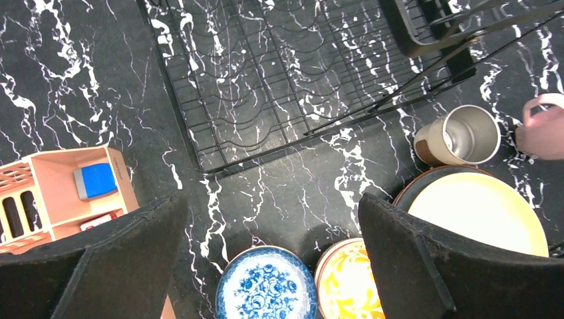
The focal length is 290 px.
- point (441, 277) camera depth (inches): 3
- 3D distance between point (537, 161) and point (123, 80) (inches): 26
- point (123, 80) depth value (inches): 17
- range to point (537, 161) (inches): 18
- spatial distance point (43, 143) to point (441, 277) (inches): 20
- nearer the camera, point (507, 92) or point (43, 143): point (43, 143)
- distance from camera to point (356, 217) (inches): 17
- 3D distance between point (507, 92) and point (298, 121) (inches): 14
